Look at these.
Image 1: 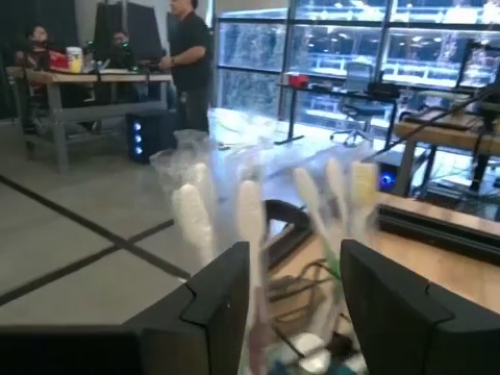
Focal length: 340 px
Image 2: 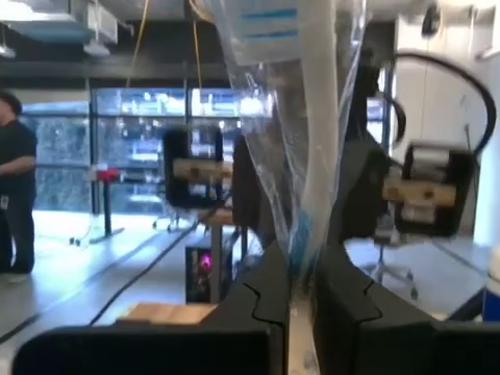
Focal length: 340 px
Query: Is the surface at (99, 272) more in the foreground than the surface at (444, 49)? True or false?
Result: true
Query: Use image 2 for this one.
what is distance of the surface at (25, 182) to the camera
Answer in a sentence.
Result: The surface at (25, 182) lies at roughly 306 centimetres from the camera.
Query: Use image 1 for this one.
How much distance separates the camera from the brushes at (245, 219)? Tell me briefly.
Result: The brushes at (245, 219) are at a depth of 17 centimetres.
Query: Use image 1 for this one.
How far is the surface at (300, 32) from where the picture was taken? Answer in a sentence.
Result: In camera coordinates, the surface at (300, 32) has a depth of 473 centimetres.
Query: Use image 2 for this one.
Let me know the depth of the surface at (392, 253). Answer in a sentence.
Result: The estimated depth of the surface at (392, 253) from the camera is 349 centimetres.
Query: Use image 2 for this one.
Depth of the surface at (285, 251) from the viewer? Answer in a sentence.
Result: As far as I can tell, the surface at (285, 251) is 9 centimetres from the camera.
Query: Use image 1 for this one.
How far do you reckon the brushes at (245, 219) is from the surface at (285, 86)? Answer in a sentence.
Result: The actual distance between the brushes at (245, 219) and the surface at (285, 86) is close to 471 centimetres.
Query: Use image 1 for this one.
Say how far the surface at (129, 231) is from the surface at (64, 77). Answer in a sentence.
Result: The distance of the surface at (129, 231) from the surface at (64, 77) is about 147 centimetres.
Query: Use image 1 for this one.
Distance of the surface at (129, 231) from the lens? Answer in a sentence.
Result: The distance between the lens and the surface at (129, 231) is 218 centimetres.
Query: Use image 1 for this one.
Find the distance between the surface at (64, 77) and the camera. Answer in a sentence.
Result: The surface at (64, 77) appears at a camera distance of 274 centimetres.
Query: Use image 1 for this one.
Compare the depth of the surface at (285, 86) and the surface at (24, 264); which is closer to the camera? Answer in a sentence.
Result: Of the surface at (24, 264) and the surface at (285, 86), the one nearer the lens is the surface at (24, 264).
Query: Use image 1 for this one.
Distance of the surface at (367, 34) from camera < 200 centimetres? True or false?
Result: false
